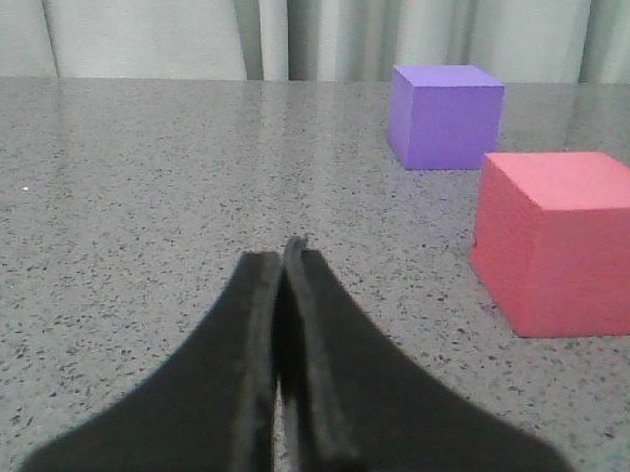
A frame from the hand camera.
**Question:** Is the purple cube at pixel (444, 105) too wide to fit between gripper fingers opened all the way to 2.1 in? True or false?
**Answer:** true

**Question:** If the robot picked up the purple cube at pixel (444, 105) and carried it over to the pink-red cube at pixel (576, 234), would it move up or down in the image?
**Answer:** down

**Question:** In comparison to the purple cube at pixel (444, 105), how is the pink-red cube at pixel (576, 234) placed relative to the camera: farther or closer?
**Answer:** closer

